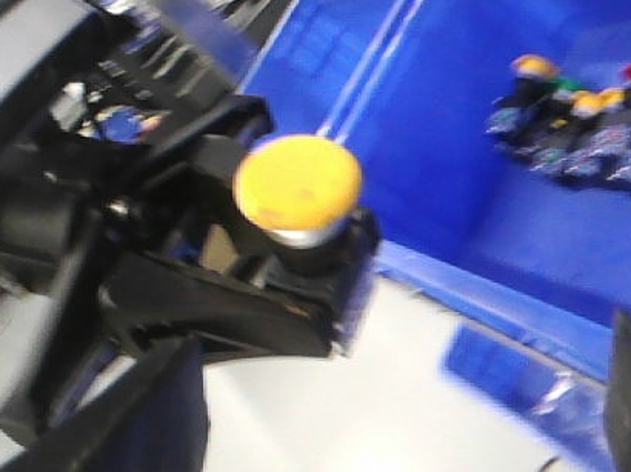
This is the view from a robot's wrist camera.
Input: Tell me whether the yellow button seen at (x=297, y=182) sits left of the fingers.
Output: Yes
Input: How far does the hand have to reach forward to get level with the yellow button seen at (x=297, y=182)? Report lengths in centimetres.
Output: 11.3
